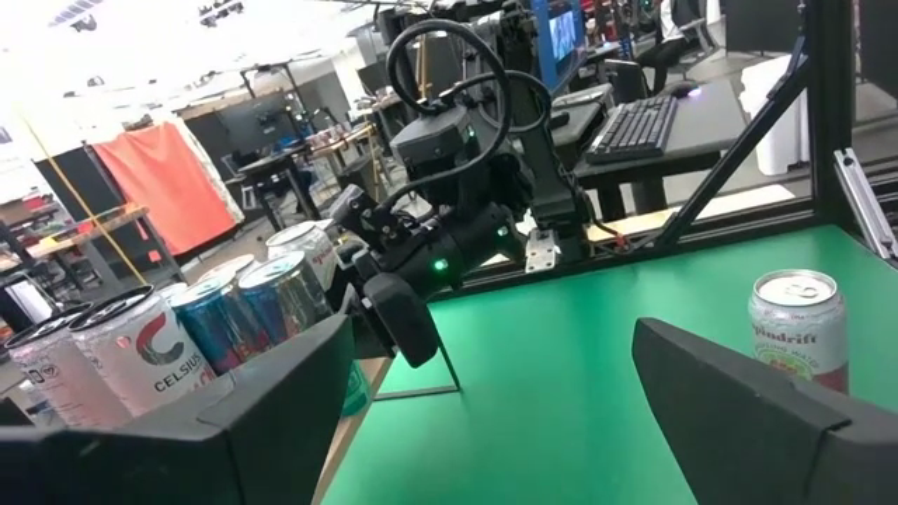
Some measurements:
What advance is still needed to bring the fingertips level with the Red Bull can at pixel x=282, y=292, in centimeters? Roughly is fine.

23

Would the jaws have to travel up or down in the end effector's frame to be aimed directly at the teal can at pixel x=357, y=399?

down

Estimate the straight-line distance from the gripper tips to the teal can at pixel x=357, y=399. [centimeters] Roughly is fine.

30

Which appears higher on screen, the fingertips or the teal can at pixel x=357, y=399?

the fingertips

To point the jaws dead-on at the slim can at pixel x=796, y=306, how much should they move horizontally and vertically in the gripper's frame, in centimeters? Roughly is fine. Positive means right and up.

[25, -10]

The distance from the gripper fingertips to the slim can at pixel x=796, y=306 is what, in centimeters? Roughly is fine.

35

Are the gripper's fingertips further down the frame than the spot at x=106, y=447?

no

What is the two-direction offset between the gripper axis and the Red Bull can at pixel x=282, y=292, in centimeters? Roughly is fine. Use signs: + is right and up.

[-14, -9]

